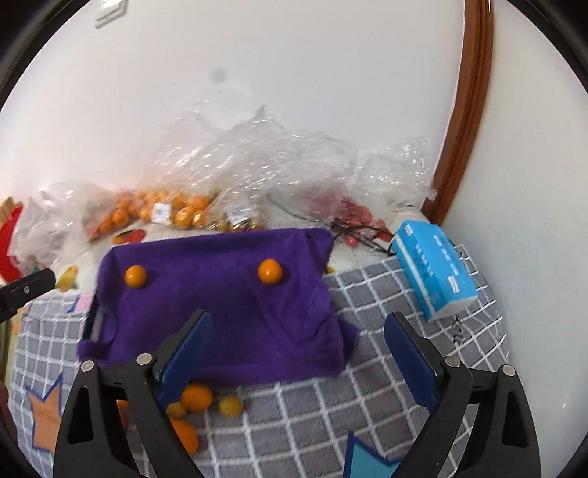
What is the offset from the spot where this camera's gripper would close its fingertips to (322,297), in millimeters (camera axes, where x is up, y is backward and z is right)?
(-19, -133, 27)

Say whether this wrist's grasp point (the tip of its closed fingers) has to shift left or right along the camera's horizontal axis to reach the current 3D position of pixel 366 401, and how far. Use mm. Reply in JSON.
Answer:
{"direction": "right", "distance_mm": 75}

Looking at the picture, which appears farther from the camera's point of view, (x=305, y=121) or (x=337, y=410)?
(x=305, y=121)

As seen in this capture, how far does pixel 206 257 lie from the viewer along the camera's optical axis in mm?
337

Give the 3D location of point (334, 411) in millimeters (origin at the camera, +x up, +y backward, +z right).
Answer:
(-175, -199, 39)

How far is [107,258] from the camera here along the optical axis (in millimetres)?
275

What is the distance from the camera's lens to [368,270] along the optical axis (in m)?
0.341

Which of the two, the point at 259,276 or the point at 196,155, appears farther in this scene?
the point at 196,155

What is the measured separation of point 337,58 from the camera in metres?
0.310

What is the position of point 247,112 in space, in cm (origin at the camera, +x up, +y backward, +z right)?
(26.6, -37.2, -9.8)

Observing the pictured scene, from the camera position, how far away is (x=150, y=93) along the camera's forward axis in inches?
11.60

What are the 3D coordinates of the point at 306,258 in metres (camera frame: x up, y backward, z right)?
(-0.011, -0.316, 0.011)

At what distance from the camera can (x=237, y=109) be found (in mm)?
364

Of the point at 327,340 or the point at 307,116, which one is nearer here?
the point at 327,340

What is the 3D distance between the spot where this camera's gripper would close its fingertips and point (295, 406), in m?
0.150

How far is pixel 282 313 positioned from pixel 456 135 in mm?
546

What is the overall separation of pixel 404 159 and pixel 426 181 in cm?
6.1

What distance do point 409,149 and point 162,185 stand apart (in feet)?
1.614

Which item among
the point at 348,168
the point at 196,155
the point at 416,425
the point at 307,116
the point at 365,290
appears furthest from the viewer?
the point at 307,116

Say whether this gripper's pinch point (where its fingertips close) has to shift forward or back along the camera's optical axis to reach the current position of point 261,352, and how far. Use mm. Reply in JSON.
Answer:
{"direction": "forward", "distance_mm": 114}

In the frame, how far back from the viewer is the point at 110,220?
360 mm

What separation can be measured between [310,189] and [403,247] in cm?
17.5

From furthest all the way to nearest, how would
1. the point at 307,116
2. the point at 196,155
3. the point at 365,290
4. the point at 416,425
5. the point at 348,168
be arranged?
the point at 307,116
the point at 196,155
the point at 365,290
the point at 348,168
the point at 416,425

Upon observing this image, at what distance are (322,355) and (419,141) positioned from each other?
432mm

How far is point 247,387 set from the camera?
0.705 feet

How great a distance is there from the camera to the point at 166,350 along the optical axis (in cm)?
7.1

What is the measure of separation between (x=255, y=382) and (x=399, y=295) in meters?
0.228
